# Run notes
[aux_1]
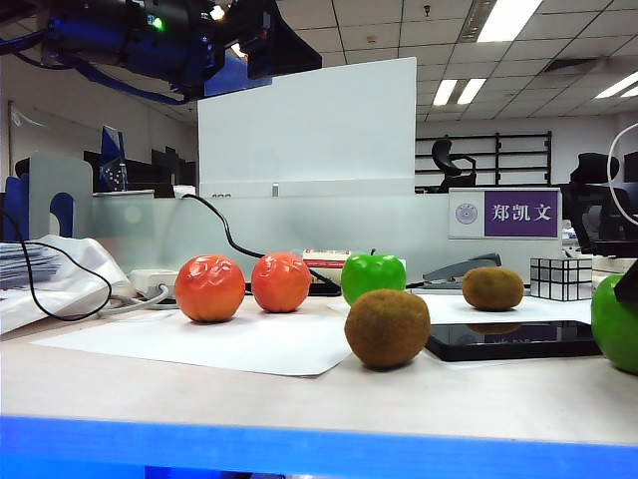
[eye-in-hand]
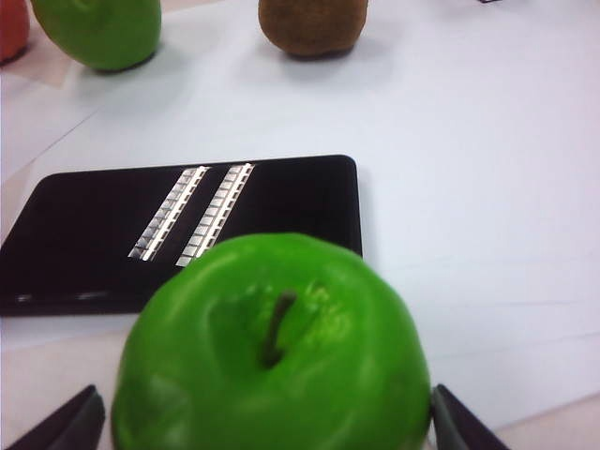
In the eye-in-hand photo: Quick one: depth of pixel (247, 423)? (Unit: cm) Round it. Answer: 9 centimeters.
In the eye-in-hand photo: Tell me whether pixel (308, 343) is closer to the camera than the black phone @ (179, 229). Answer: Yes.
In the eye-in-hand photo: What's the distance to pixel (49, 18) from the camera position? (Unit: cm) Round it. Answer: 27 centimeters.
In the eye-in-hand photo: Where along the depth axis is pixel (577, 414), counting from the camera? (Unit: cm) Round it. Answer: 14 centimeters.
